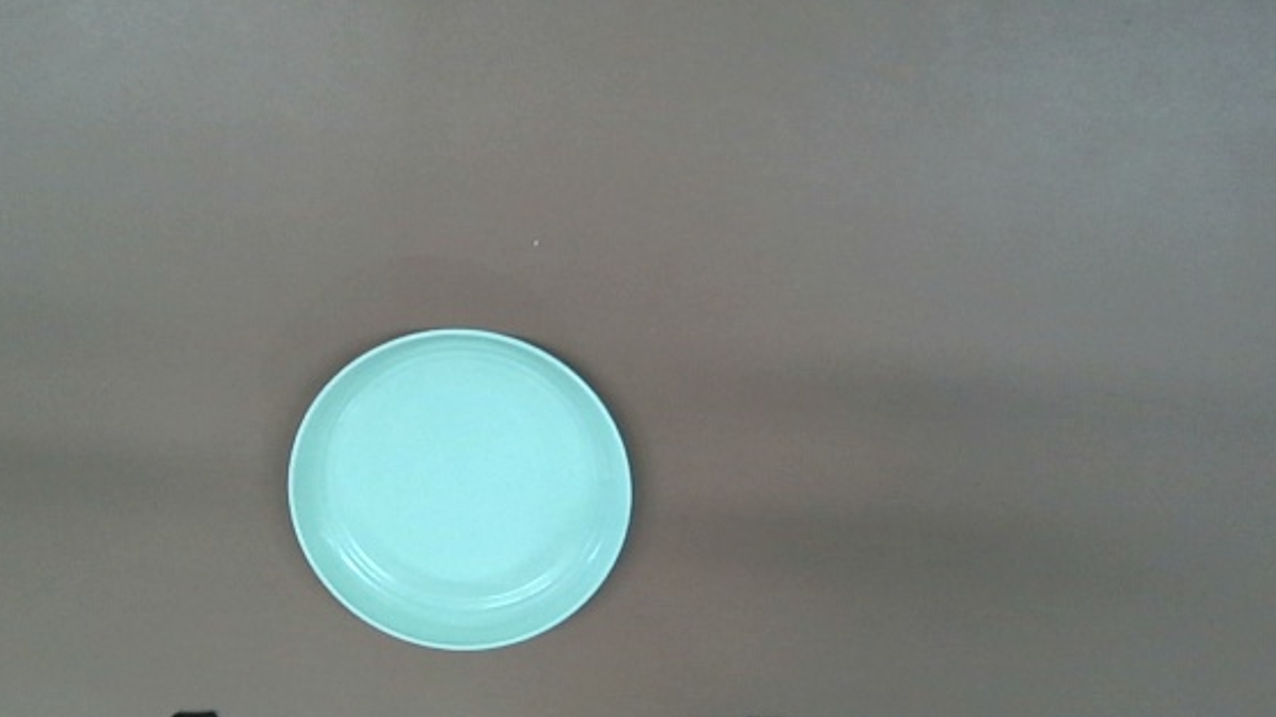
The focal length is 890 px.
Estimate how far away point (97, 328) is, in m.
0.51
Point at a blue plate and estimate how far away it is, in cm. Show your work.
Pixel: (459, 470)
Endpoints: (289, 490), (631, 490)
Size in the image = 631 - 289 = 342 px
Physical size: about 19.8 cm
Depth = focal length * physical size / size in the image = 890 * 19.8 / 342 = 51.5 cm
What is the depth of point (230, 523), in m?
0.55
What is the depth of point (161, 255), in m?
0.50
